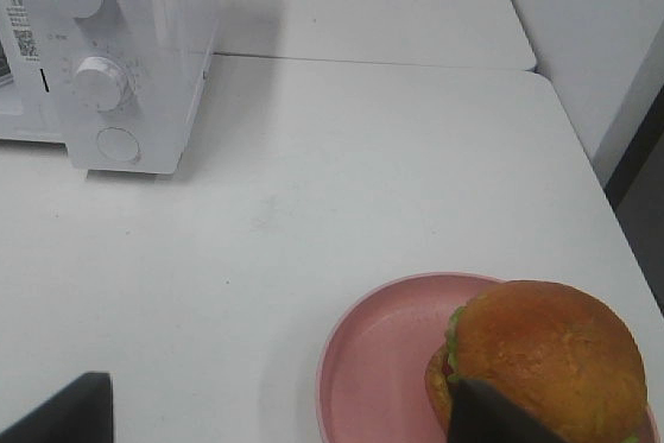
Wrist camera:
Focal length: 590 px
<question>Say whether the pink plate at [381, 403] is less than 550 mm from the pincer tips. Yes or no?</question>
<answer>Yes</answer>
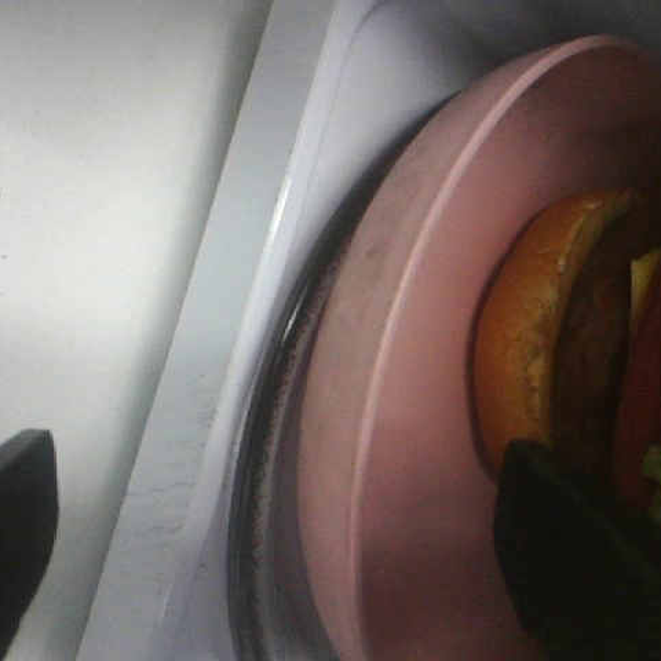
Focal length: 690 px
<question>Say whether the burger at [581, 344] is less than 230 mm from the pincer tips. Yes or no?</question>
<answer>Yes</answer>
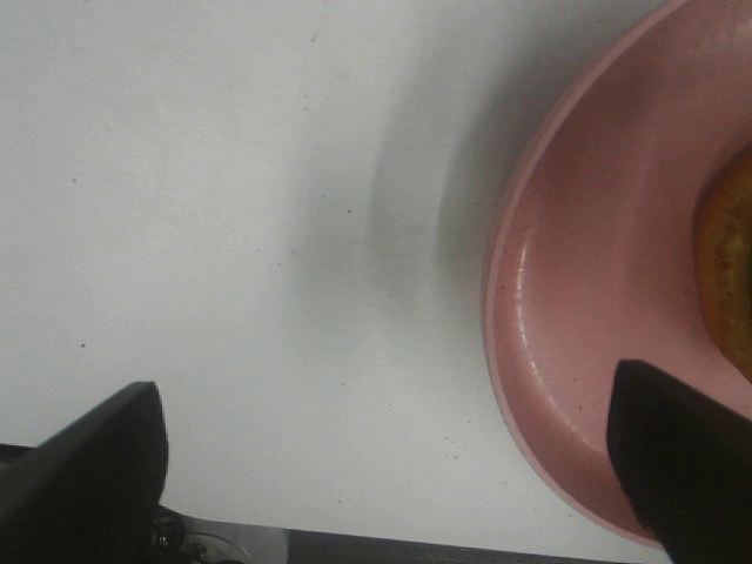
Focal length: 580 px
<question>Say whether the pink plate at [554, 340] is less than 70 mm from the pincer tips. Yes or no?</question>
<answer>No</answer>
